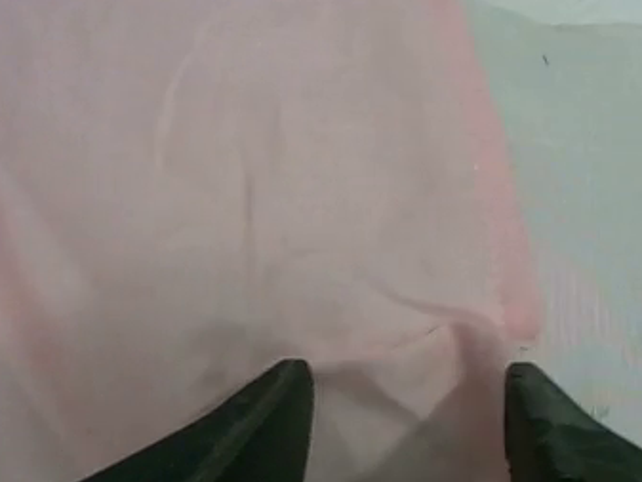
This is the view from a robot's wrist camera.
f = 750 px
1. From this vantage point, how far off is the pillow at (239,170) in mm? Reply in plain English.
From the lens, the pillow at (239,170) is about 189 millimeters away.
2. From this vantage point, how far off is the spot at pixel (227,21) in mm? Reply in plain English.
From the lens, the spot at pixel (227,21) is about 214 millimeters away.
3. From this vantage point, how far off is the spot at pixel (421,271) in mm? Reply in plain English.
From the lens, the spot at pixel (421,271) is about 172 millimeters away.
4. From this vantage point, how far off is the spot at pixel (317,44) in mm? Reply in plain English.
From the lens, the spot at pixel (317,44) is about 209 millimeters away.
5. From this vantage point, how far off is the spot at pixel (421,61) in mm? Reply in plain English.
From the lens, the spot at pixel (421,61) is about 205 millimeters away.
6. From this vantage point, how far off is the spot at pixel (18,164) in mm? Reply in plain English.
From the lens, the spot at pixel (18,164) is about 194 millimeters away.
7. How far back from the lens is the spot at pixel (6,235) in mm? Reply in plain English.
The z-distance from the camera to the spot at pixel (6,235) is 185 millimeters.
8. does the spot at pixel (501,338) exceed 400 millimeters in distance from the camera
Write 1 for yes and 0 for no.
0
